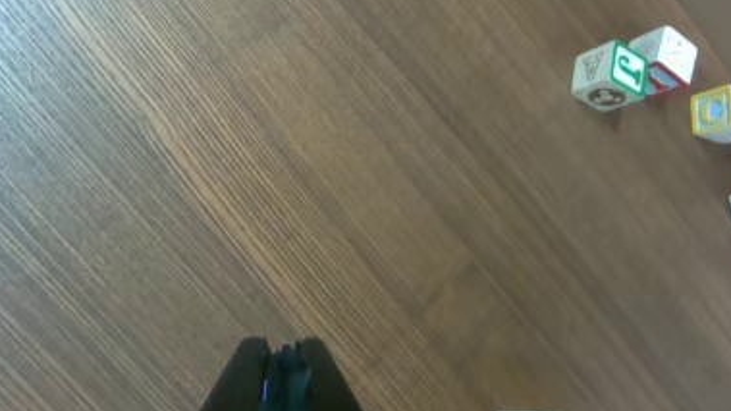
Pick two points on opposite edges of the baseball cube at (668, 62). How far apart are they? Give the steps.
Real size ~ 4.0 cm
Endpoints: (657, 30), (678, 88)
Size in the image = sqrt((678 - 657)**2 + (88 - 30)**2) = 62 px
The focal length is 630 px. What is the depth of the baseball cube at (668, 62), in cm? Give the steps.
Distance from the camera = focal length * real size / size in the image = 630 * 4.0 / 62 = 40.6 cm
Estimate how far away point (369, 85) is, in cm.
34.4
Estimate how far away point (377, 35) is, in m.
0.354
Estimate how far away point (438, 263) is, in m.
0.334
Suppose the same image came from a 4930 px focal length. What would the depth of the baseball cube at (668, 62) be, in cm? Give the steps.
Distance from the camera = focal length * real size / size in the image = 4930 * 4.0 / 62 = 318.1 cm
